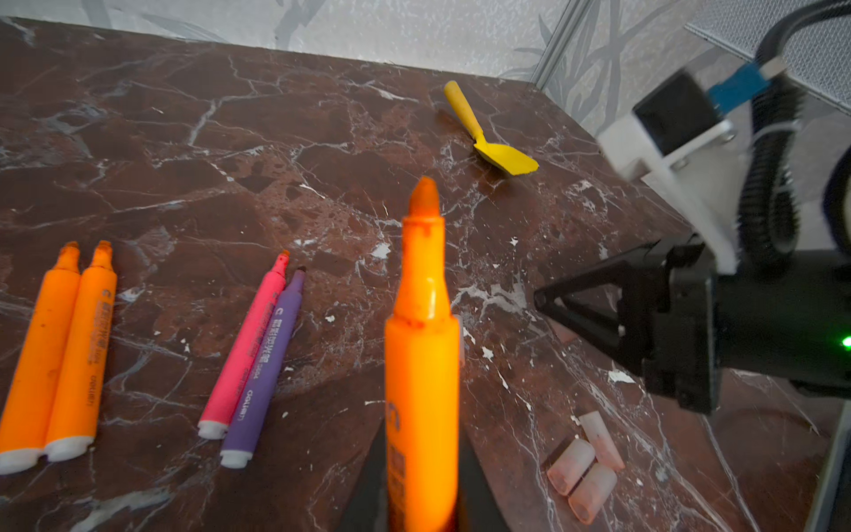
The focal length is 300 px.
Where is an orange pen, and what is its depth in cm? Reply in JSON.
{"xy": [421, 350], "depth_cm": 5.4}
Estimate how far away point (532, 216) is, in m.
0.38
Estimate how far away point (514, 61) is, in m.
0.70
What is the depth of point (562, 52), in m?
0.71
